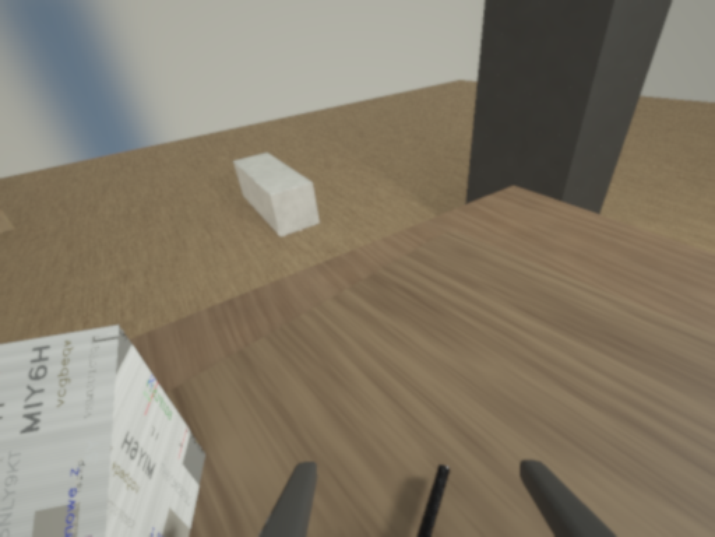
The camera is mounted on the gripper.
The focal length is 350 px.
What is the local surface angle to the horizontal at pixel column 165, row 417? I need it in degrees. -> 90 deg
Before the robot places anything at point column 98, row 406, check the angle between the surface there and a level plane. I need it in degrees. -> 34 deg
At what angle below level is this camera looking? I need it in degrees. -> 35 deg
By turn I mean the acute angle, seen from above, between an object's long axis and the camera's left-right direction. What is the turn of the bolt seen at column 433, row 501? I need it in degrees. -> 63 deg
